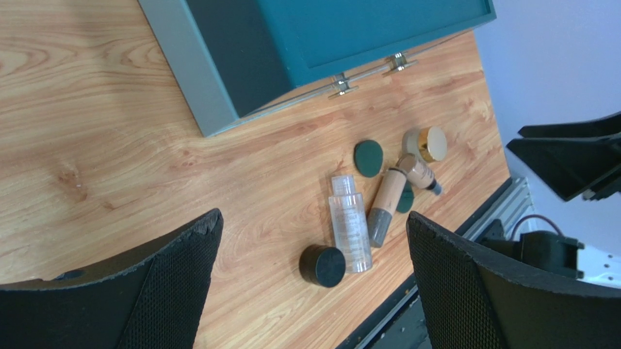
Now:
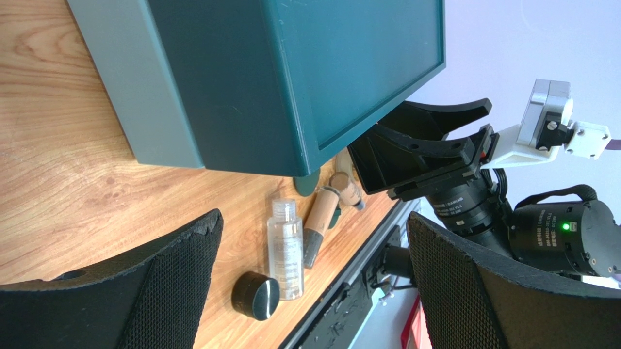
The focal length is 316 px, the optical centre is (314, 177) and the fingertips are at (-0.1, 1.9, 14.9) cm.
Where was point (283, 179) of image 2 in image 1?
[343, 160]
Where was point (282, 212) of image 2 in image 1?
[340, 186]
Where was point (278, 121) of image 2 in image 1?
[268, 47]
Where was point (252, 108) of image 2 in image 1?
[252, 45]
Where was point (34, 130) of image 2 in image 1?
[133, 114]
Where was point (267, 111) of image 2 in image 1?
[260, 42]
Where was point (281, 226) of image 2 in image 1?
[340, 198]
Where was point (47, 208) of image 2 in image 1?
[143, 170]
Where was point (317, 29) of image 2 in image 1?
out of view
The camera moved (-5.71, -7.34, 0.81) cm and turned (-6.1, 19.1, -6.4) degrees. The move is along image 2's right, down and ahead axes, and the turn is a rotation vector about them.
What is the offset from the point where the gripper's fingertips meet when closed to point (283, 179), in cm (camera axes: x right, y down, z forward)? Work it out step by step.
Match in image 1: (343, 160)
Lens distortion: small
Corrected for the turn = (343, 160) rotated by (6.1, -19.1, 6.4) degrees = (240, 122)
Shift in y = 122 - 179 = -57 px
Pixels from centre = 122 - 177 = -55 px
Depth = (focal length × move down - pixels from centre × move ahead) / shift = (316 × (-7.34) - (-55) × 0.81) / (-57) = (-2319.44 - (-44.55)) / (-57) = -2274.89 / (-57) = 39.9 cm
Right of the camera = (x - centre x) × depth / focal length = (283 - 314) × 39.9 / 316 = -3.9 cm
Down from the camera = (y - centre y) × depth / focal length = (179 - 177) × 39.9 / 316 = 0.3 cm
Offset = (right, down, depth) - fingertips = (-3.9, 0.3, 39.9) - (-0.1, 1.9, 14.9) = (-3.8, -1.6, 25.0) cm
Between the fingers? no
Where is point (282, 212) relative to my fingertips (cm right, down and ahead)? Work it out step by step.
Match in image 1: (340, 186)
Lens distortion: small
Corrected for the turn = (340, 186) rotated by (6.1, -19.1, 6.4) degrees = (234, 149)
Shift in y = 149 - 212 = -63 px
Pixels from centre = 149 - 177 = -28 px
Depth = (focal length × move down - pixels from centre × move ahead) / shift = (316 × (-7.34) - (-28) × 0.81) / (-63) = (-2319.44 - (-22.68)) / (-63) = -2296.76 / (-63) = 36.5 cm
Right of the camera = (x - centre x) × depth / focal length = (282 - 314) × 36.5 / 316 = -3.7 cm
Down from the camera = (y - centre y) × depth / focal length = (212 - 177) × 36.5 / 316 = 4.0 cm
Offset = (right, down, depth) - fingertips = (-3.7, 4.0, 36.5) - (-0.1, 1.9, 14.9) = (-3.6, 2.1, 21.6) cm
Between the fingers? no
